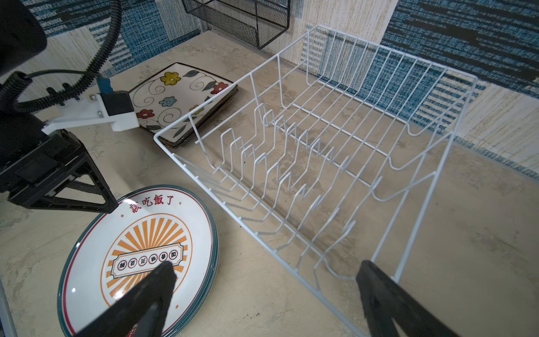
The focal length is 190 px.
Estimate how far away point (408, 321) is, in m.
0.062
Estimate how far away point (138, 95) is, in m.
0.447
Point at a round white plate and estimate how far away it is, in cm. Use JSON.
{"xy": [160, 226], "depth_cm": 30.5}
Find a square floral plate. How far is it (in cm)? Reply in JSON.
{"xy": [182, 86], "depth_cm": 47.4}
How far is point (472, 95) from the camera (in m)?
0.374
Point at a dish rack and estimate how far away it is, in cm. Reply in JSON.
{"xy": [321, 163], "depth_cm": 38.3}
